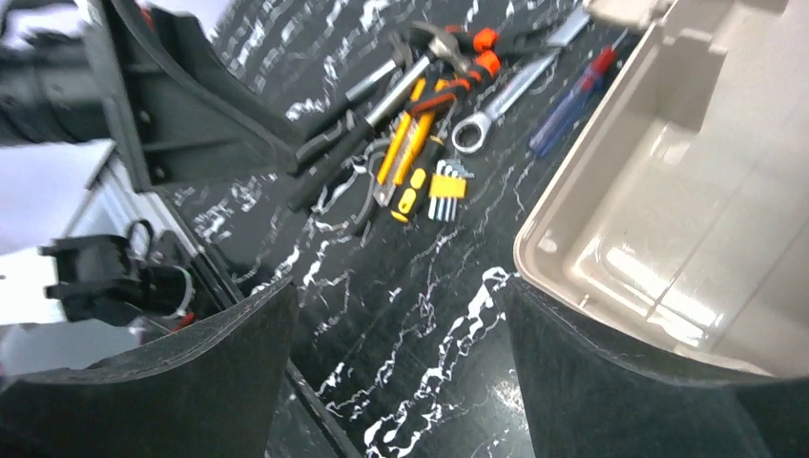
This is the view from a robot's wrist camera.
Ignoring left-right and up-down, how far ahead of the fingers along the approach axis is the toolbox at (x=668, y=191)?
A) 22.4 cm
B) 13.8 cm
B) 13.8 cm
How far should the hand move laterally to line up with the toolbox at (x=668, y=191)?
A) 20.1 cm to the right
B) 20.1 cm to the left
A) 20.1 cm to the right
